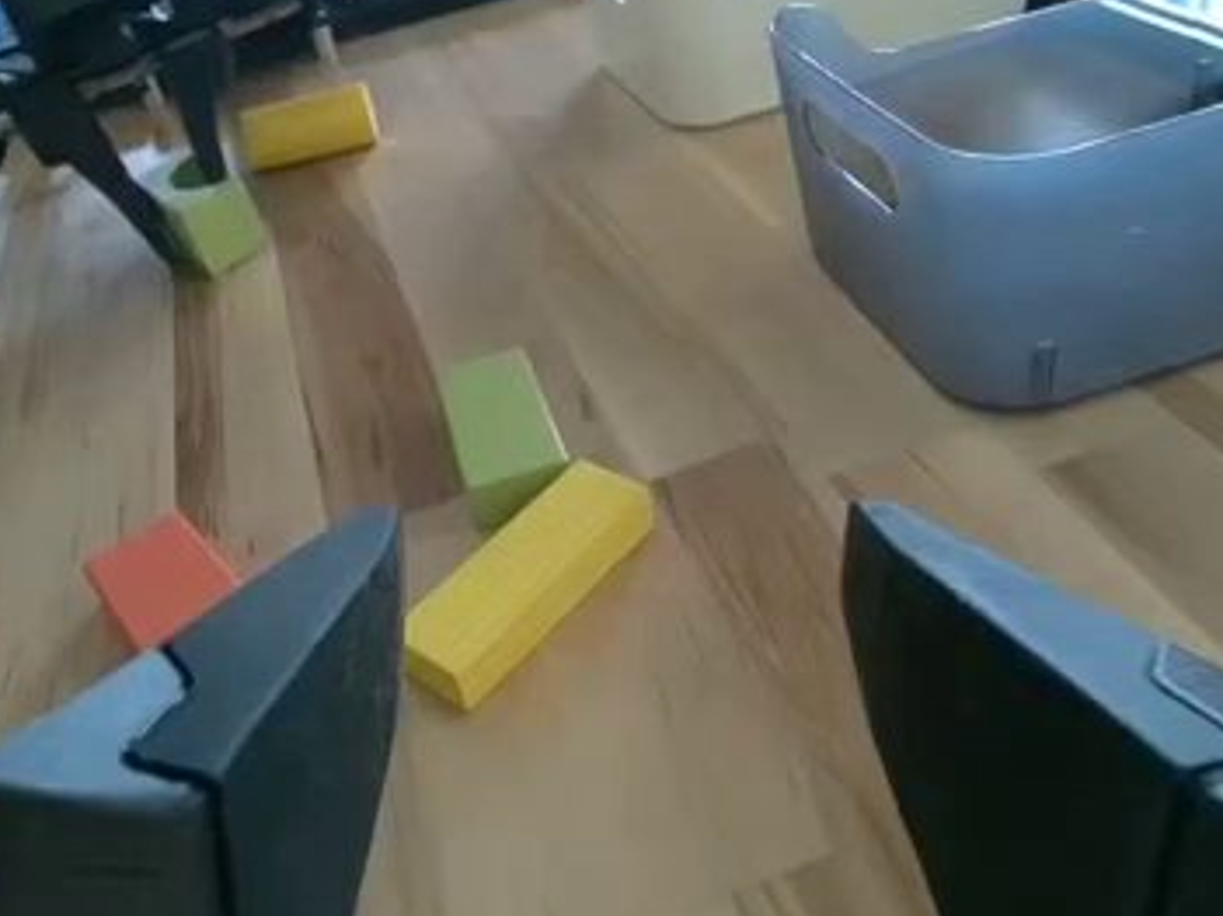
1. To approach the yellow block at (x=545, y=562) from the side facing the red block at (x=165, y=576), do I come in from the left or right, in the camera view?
Left.
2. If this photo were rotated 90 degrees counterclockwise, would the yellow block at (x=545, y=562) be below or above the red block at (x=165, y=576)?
Above.
